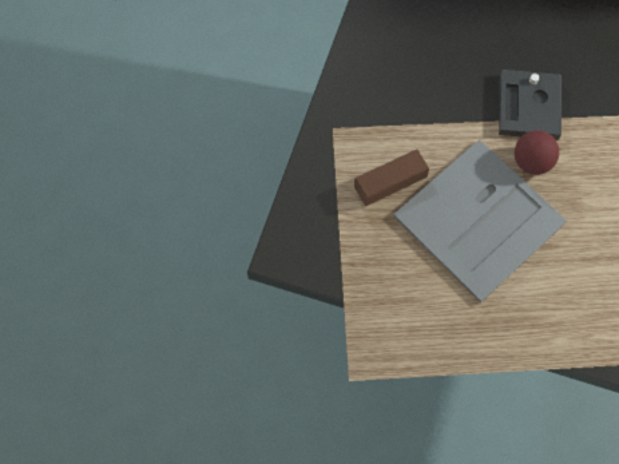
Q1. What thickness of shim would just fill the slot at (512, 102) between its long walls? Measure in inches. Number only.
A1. 0.7

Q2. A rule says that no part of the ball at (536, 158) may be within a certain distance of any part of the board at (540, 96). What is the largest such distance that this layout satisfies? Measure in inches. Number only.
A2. 0.4

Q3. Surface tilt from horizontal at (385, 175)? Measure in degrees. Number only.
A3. 0

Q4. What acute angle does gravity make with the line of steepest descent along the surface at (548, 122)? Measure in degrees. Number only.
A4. 90

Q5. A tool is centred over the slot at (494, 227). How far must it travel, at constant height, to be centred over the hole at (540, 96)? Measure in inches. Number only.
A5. 7.7

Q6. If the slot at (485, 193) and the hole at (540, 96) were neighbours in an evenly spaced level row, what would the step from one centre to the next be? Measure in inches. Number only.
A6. 6.3

